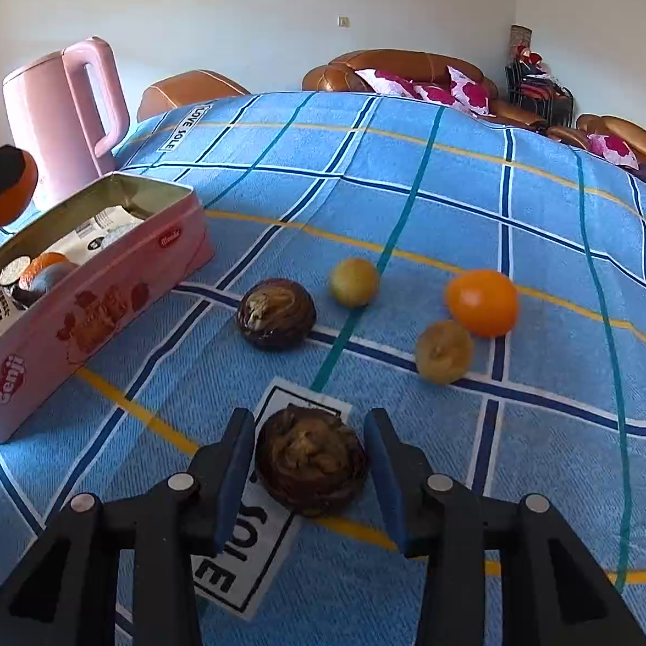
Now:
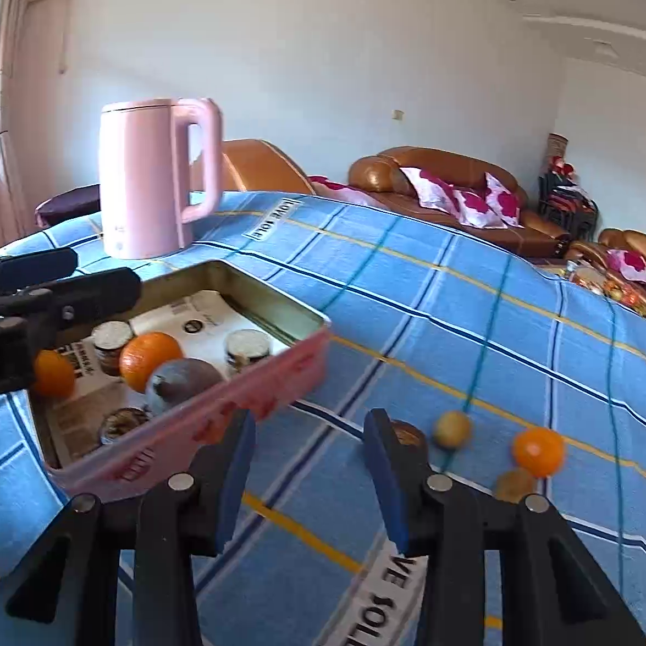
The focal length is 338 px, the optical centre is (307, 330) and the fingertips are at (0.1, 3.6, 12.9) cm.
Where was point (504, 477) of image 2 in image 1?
[426, 334]
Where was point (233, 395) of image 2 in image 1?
[88, 283]
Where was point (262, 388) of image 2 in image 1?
[121, 272]
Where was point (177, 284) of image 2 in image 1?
[78, 208]
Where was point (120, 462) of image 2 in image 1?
out of view
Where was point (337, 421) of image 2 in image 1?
[216, 295]
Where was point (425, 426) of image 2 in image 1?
[323, 285]
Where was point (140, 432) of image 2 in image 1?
[0, 338]
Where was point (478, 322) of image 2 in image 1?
[404, 174]
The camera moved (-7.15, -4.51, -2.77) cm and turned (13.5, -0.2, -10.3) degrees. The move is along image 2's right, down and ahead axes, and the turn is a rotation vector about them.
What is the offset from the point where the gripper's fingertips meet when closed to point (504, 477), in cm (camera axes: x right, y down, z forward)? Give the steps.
Same point in image 1: (426, 334)
Lens distortion: too large to triangulate
Estimated depth ≈ 16.4 cm
Right of the camera ≈ 11.9 cm
Down from the camera ≈ 8.9 cm
Offset = (right, down, depth) - fingertips = (11.9, 8.9, 16.4) - (0.1, 3.6, 12.9) = (11.8, 5.3, 3.5) cm
Between the fingers? no
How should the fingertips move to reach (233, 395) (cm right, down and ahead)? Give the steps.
Same point in image 1: (88, 283)
Lens distortion: too large to triangulate
Estimated depth ≈ 18.1 cm
Right of the camera = (x - centre x) * depth / focal length = (233 - 307) * 18.1 / 338 = -4.0 cm
Down from the camera = (y - centre y) * depth / focal length = (395 - 330) * 18.1 / 338 = 3.5 cm
Offset = (right, down, depth) - fingertips = (-4.0, 3.5, 18.1) - (0.1, 3.6, 12.9) = (-4.1, -0.1, 5.2) cm
Between the fingers? no
